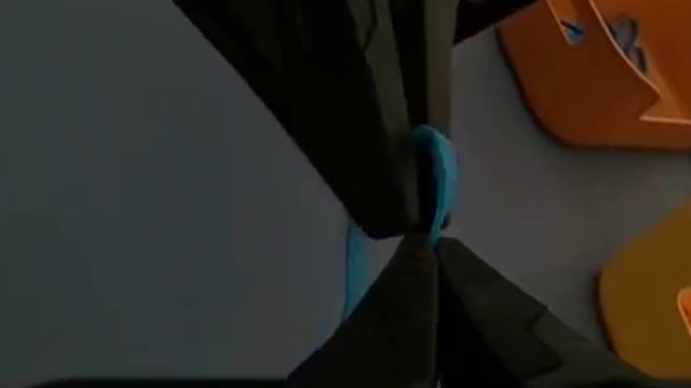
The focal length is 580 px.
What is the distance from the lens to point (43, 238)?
0.207 metres

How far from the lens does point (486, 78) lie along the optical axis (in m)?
0.362

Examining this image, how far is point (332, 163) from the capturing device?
11.1cm

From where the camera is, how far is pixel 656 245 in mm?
269

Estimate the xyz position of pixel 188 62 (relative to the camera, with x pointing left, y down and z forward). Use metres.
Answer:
(0.072, -0.061, 0.267)

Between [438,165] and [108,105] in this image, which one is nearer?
[438,165]

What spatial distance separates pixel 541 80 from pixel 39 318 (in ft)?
0.963

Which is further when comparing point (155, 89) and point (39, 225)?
point (155, 89)

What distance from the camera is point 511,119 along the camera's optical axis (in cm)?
35.4

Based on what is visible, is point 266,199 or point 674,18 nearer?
point 266,199

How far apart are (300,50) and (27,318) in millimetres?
144

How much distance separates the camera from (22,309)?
0.637 feet

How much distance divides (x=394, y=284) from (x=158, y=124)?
0.189 m

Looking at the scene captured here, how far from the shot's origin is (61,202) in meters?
0.215

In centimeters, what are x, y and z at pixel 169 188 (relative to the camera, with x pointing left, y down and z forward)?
(7.0, -0.2, 23.5)

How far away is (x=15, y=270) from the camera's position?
7.83 inches

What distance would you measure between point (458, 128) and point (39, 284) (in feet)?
0.727
